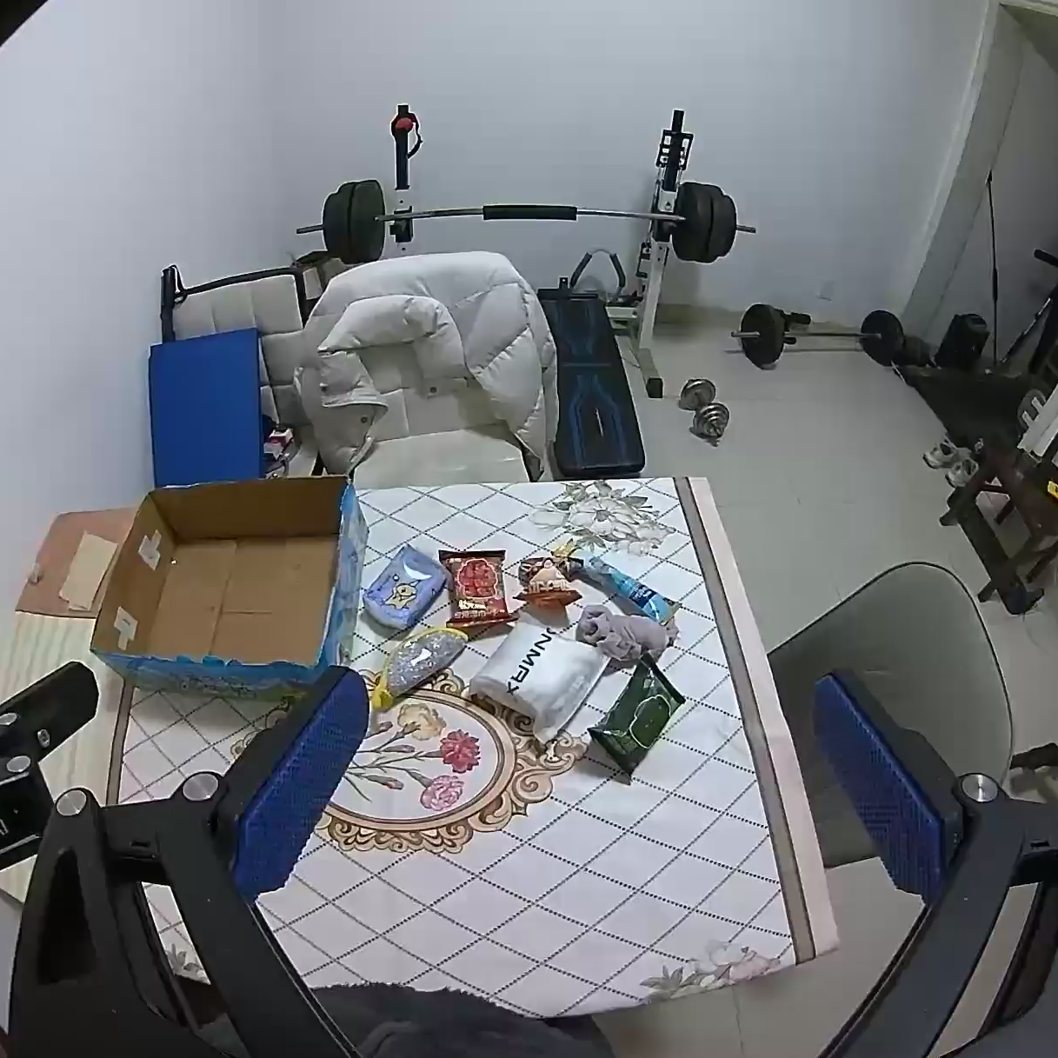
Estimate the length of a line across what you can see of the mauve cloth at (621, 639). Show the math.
Actual size ≈ 11.3 cm
Edge pixels: (576, 628), (664, 650)
Size in the image = √((664 - 576)² + (650 - 628)²) = 91 px
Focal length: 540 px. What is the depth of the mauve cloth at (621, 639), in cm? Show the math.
Distance from the camera = focal length × actual size / size in the image = 540 × 11.3 / 91 = 67.1 cm
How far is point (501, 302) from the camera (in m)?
1.11
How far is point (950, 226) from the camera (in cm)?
213.4
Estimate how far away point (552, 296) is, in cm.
237.3
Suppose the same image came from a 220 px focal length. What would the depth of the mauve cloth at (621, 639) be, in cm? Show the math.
Distance from the camera = focal length × actual size / size in the image = 220 × 11.3 / 91 = 27.3 cm
